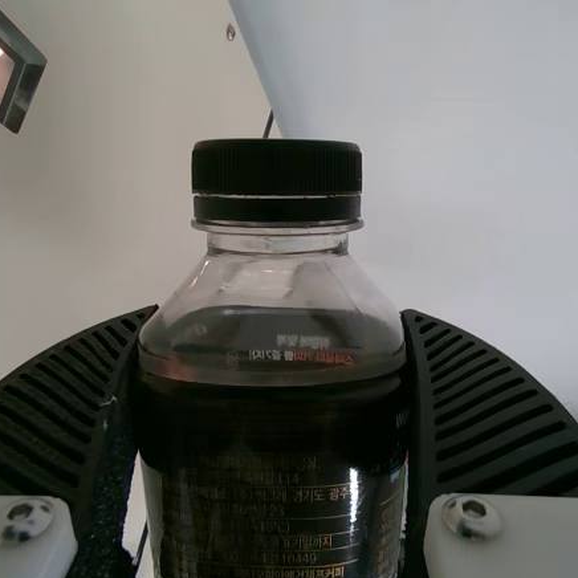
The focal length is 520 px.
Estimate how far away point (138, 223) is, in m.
0.436
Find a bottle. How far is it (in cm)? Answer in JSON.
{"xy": [269, 401], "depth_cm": 9.2}
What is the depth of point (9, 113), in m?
0.289
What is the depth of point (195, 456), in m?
0.095
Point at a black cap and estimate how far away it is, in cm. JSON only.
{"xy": [245, 179], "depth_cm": 9.9}
